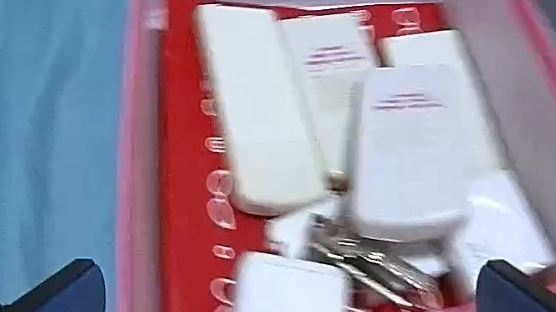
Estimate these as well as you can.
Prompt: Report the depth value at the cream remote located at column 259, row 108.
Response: 34.8 centimetres

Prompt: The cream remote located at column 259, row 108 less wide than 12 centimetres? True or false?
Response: true

